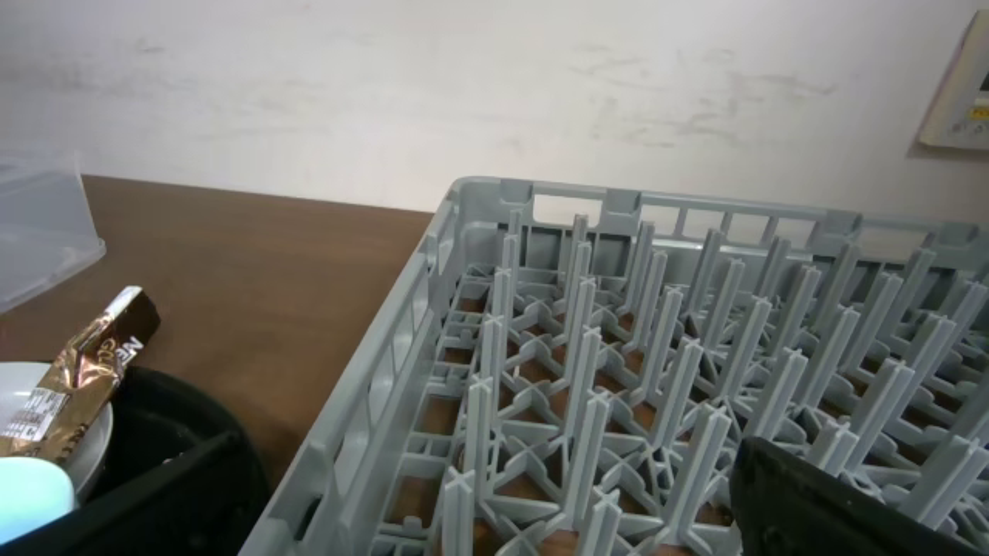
[request] Vertically, in the tool's frame, how far is it from the tool tip's line to the light blue cup seen at x=36, y=484? In inches, please.
[reply] In the tool frame, the up-or-down offset from the tool line to the light blue cup seen at x=36, y=484 is 3.0 inches down.
[request] In which lateral direction, left or right, does the light blue cup seen at x=36, y=484 sit relative to the gripper?
[reply] The light blue cup seen at x=36, y=484 lies to the gripper's left.
[request] How far are the gripper fingertips from the wrapper seen at x=42, y=433? In inches, please.
[reply] The wrapper seen at x=42, y=433 lies roughly 12.0 inches from the fingertips.
[request] depth from camera for the light blue cup seen at x=36, y=484
In inches, please.
[reply] The camera's distance to the light blue cup seen at x=36, y=484 comes out to 7.3 inches.
